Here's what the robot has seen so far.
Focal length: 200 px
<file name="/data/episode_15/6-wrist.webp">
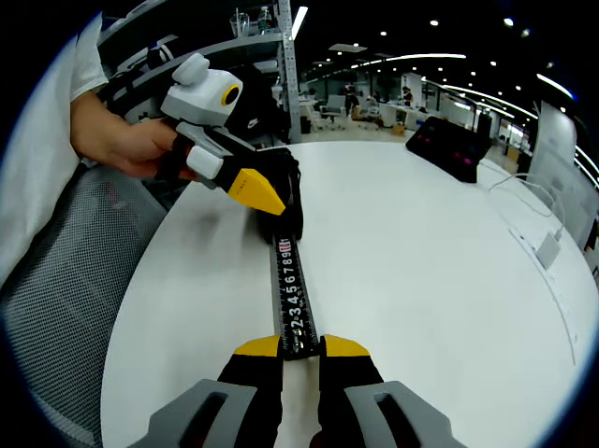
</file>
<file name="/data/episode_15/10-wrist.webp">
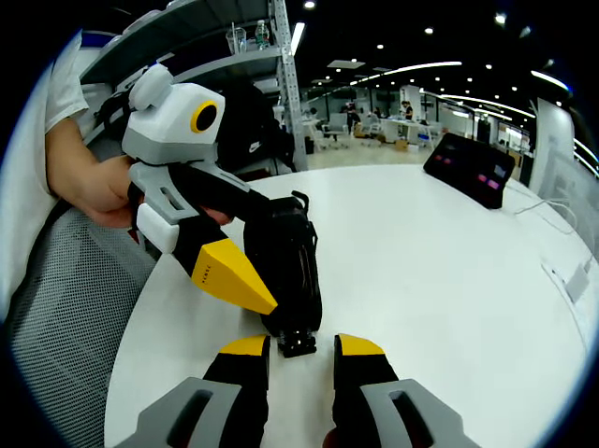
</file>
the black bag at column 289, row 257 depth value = 126 millimetres
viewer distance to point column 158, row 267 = 237 millimetres
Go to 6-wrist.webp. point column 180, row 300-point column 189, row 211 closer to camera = Point column 180, row 300
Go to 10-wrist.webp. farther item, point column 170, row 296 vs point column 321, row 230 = Point column 321, row 230
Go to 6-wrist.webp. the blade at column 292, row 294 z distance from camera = 144 millimetres
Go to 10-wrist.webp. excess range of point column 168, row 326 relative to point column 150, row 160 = 61 millimetres
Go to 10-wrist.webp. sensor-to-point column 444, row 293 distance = 152 millimetres
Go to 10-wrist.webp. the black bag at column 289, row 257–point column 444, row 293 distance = 155 millimetres
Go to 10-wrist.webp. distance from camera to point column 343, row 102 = 4479 millimetres
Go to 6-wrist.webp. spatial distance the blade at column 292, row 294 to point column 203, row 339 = 84 millimetres
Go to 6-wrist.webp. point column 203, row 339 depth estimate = 131 millimetres
